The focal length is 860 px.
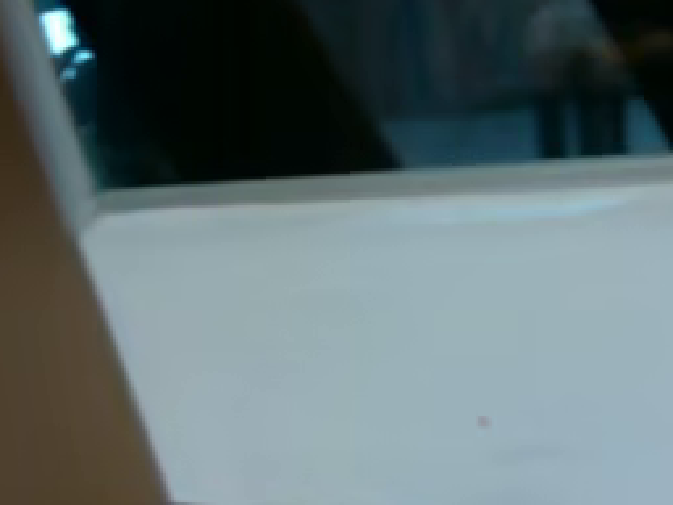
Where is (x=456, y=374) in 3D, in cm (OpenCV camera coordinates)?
(10.1, 10.2, 70.1)

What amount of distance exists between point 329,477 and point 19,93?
0.426 m

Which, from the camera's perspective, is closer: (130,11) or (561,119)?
(561,119)

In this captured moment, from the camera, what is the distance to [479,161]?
0.657 metres

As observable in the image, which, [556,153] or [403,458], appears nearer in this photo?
[556,153]

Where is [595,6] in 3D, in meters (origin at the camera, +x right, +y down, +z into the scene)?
(0.180, -0.170, 0.577)

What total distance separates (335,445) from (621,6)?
17.69 inches

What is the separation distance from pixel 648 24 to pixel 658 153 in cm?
9.2

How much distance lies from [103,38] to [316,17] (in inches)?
7.81

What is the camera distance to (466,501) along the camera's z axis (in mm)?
750

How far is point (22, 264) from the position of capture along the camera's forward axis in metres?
0.723

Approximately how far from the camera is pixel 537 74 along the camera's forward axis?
612 millimetres

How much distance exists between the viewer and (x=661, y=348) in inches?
24.38

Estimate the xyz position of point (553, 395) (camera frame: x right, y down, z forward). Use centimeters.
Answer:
(17.6, 11.6, 67.2)

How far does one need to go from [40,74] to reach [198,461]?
385 mm

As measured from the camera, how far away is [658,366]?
626 millimetres

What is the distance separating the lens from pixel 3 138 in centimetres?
71.3

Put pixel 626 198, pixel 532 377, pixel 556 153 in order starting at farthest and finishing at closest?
pixel 532 377 > pixel 556 153 > pixel 626 198

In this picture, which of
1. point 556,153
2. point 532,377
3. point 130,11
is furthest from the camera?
point 130,11

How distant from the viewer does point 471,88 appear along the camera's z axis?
0.636 meters

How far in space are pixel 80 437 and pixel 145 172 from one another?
0.240 meters

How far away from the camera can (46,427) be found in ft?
2.410
